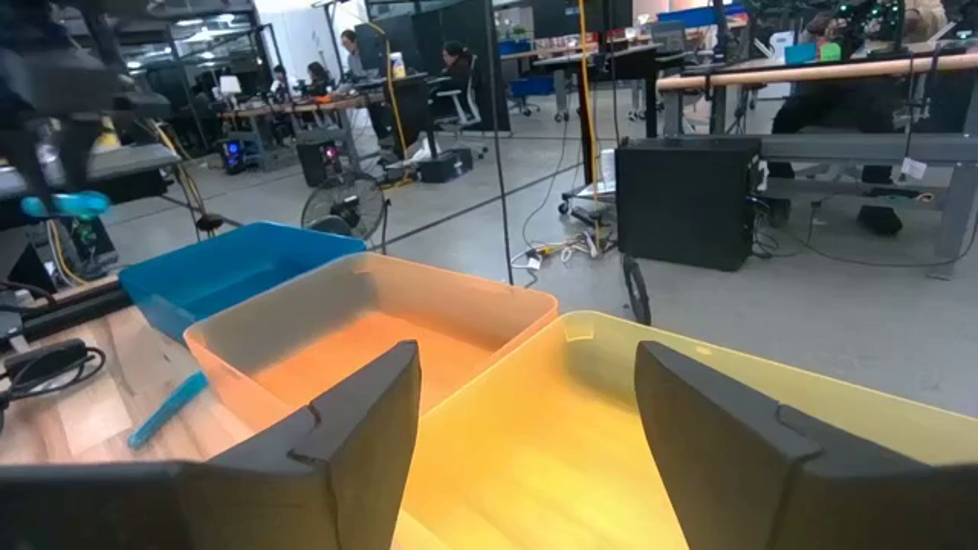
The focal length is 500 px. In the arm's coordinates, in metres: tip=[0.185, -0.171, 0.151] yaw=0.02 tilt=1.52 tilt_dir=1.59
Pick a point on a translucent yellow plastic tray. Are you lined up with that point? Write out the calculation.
Translucent yellow plastic tray: at (535, 475)
Spot straight below the gripper: below the picture
Offset right in the picture ≈ 0.000 m
Offset up in the picture ≈ 0.133 m
Picture right, in the arm's axes = (cos(yaw), sin(yaw)) = (cos(0.02), sin(0.02)) = (1.000, 0.020)
Picture up, in the arm's axes = (-sin(yaw), cos(yaw)) = (-0.020, 1.000)
Move = offset right · picture right + offset up · picture up = 0.000 · (1.000, 0.020) + 0.133 · (-0.020, 1.000) = (-0.003, 0.133) m
New position = tip + move = (0.185, -0.171) + (-0.003, 0.133) = (0.182, -0.038) m
Length of the move = √((-0.003)² + 0.133²) = 0.133 m
Lined up (within 0.02 m)? 0.133 ≥ 0.02, so no
